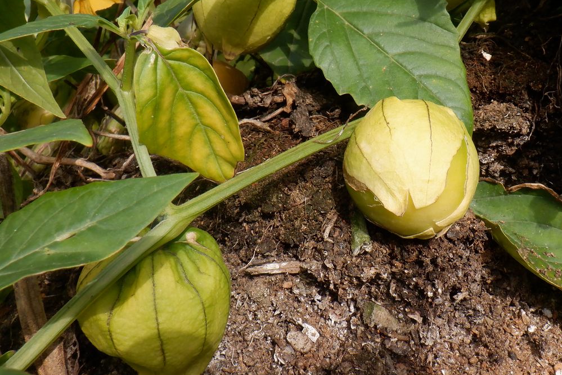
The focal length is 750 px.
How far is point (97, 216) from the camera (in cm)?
20.0
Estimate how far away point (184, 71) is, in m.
0.243
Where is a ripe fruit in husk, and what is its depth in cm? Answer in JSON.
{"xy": [163, 313], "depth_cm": 22.7}
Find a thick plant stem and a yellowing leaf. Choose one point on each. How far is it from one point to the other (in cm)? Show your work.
Thick plant stem: pixel (165, 235), depth ≈ 23.5 cm
Yellowing leaf: pixel (185, 112), depth ≈ 24.7 cm
Difference in the image plane ≈ 3.9 cm
Depth difference = 24.7 − 23.5 = 1.2 cm
Distance = √(difference in the image plane² + depth difference²) = √(3.9² + 1.2²) = 4.1 cm
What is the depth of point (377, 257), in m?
0.272
